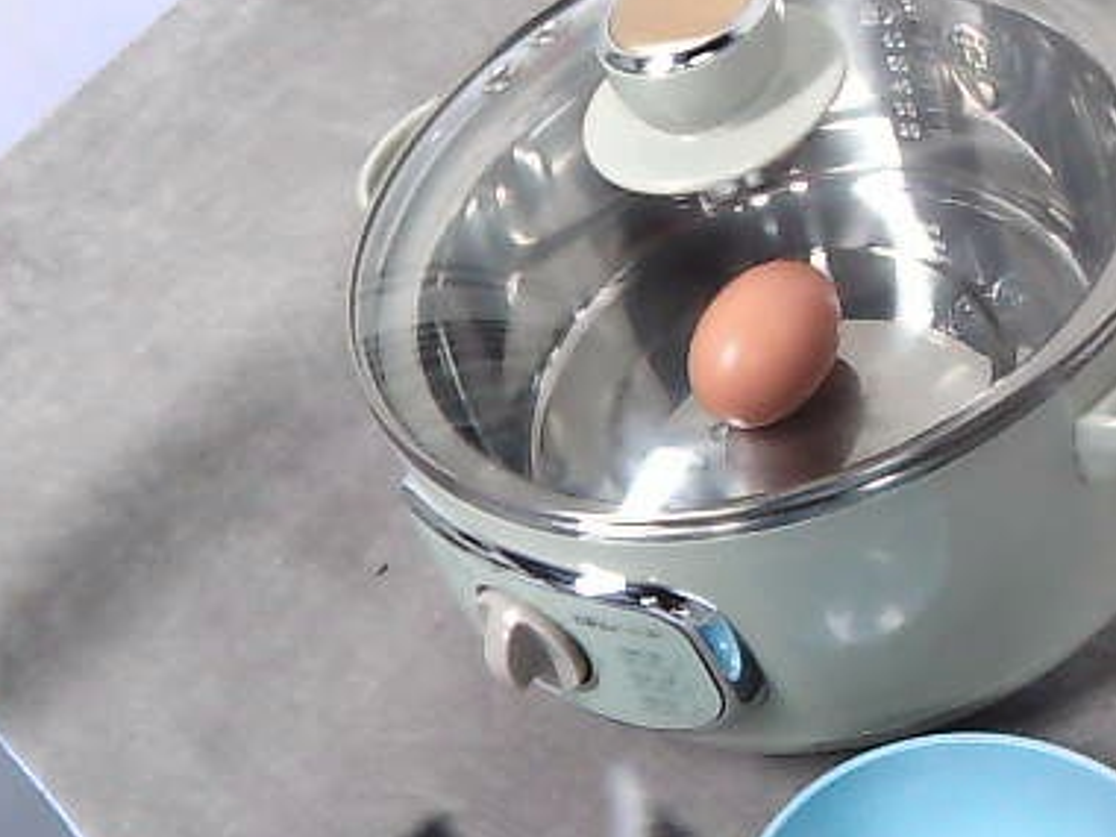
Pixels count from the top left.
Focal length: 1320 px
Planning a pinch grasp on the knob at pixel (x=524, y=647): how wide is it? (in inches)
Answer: About 1.3 in across.
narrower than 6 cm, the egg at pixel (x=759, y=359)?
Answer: Yes.
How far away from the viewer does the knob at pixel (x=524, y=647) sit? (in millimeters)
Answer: Its depth is about 368 mm.
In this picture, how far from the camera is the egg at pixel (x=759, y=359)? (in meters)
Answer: It's about 0.403 m away.
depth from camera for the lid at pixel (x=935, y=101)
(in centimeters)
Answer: 41.8 cm, roughly.
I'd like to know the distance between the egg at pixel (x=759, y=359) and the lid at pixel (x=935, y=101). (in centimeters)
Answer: About 10.2 cm, straight-line.
